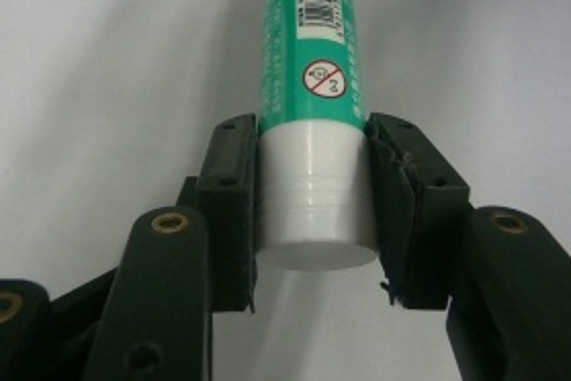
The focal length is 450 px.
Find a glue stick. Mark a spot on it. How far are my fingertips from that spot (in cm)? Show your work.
Where the fingertips would meet: at (308, 167), depth ≈ 11.4 cm
Glue stick: at (316, 224), depth ≈ 7.2 cm
Ahead = object depth - fingertip depth = 7.2 - 11.4 = -4.2 cm
Right of the fingertips ≈ -0.2 cm
Down from the fingertips ≈ 0.7 cm
Distance = √(ahead² + right² + down²) = √((-4.2)² + (-0.2)² + 0.7²) = 4.3 cm
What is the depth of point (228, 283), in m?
0.073
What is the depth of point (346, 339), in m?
0.137
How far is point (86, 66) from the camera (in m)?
0.164
